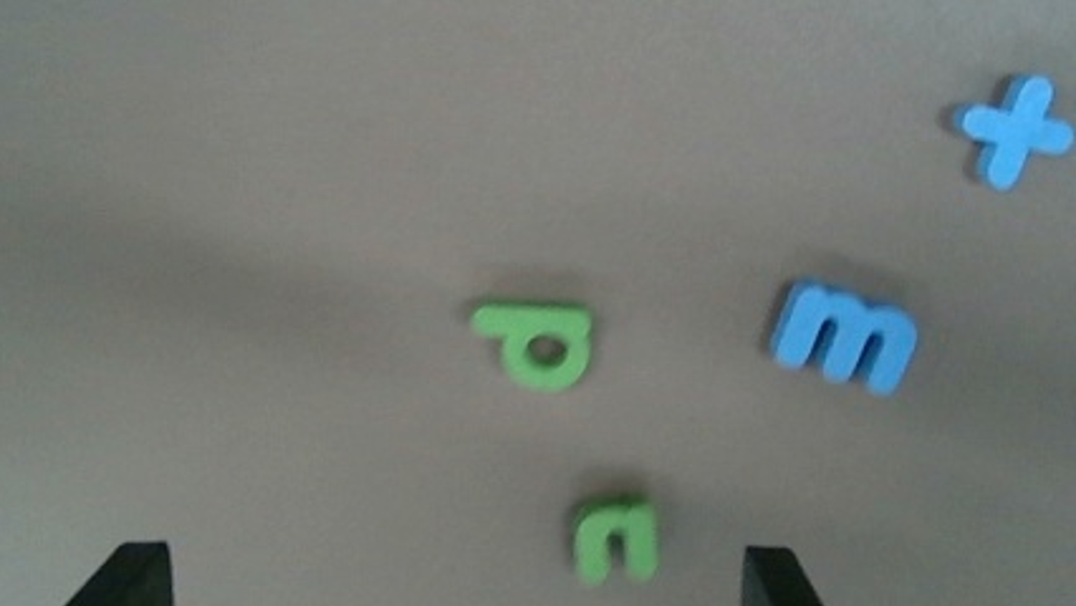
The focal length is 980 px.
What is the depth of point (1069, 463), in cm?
28.9
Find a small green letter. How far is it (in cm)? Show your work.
Position in the image: (524, 329)
Edge pixels: (529, 387), (533, 303)
Size in the image = √((533 − 529)² + (387 − 303)²) = 84 px
True size ≈ 2.5 cm
Depth = focal length × true size ÷ size in the image = 980 × 2.5 ÷ 84 = 29.2 cm
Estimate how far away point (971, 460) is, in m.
0.289
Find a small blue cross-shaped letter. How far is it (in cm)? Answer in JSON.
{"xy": [1011, 132], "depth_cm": 25.5}
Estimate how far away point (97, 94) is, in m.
0.261
